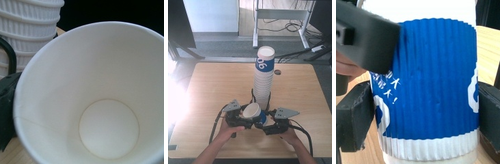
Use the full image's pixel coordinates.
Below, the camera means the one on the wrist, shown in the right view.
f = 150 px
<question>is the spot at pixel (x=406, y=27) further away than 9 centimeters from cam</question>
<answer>Nope.</answer>
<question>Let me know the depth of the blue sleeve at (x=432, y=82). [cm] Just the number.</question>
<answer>6.5</answer>
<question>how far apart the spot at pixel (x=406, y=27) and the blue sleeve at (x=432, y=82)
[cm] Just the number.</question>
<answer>2.5</answer>
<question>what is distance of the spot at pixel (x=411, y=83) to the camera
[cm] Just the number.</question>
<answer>6.4</answer>
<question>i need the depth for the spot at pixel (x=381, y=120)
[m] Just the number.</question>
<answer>0.073</answer>
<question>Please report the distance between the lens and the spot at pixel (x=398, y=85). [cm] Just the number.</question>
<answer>6.6</answer>
